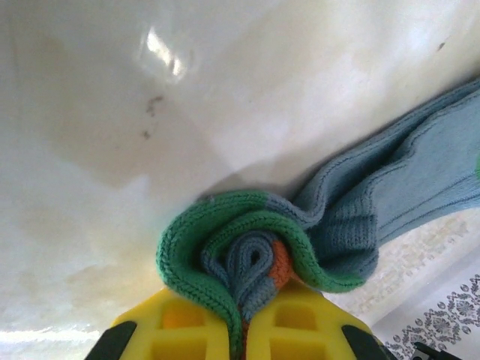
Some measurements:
Operator: Euclidean distance, fingertips → the blue-teal knit sock at [342, 214]?
(A) 0.041 m
(B) 0.086 m
Robot: (A)
